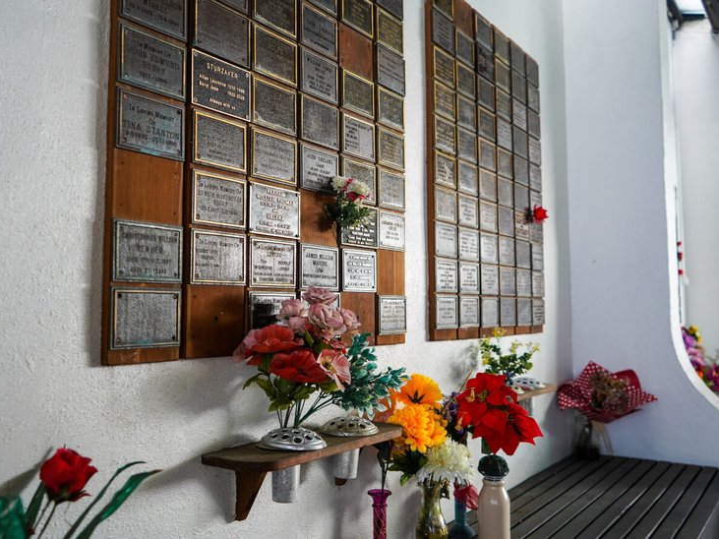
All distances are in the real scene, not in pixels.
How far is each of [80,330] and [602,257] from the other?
301 cm

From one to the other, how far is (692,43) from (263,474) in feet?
20.1

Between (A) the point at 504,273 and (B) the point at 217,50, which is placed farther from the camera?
(A) the point at 504,273

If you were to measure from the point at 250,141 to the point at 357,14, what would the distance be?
2.38 ft

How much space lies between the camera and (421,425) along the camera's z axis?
1892 mm

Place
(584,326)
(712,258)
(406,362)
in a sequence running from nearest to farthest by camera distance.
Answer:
(406,362) → (584,326) → (712,258)

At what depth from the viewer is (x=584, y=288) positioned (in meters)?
3.66

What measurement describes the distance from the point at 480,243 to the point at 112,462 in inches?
71.0

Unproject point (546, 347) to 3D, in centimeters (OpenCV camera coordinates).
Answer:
(95, 40, 334)

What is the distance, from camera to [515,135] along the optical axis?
3128 millimetres

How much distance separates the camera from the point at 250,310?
1.62 meters

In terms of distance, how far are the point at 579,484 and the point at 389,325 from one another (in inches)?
56.5

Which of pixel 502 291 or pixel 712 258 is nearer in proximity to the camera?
pixel 502 291

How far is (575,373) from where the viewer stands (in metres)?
3.65

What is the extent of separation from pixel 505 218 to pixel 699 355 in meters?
2.53

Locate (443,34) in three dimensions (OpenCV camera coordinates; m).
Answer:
(0.33, -0.92, 2.57)

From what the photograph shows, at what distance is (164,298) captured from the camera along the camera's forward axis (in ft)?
4.69

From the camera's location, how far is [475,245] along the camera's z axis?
2693 millimetres

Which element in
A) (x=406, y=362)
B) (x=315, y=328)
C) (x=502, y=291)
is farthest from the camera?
(x=502, y=291)

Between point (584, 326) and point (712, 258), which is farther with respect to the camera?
point (712, 258)

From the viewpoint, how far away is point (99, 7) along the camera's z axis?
1355 millimetres

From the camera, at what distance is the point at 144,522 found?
1366mm

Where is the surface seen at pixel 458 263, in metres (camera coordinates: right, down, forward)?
(0.39, -0.02, 2.55)
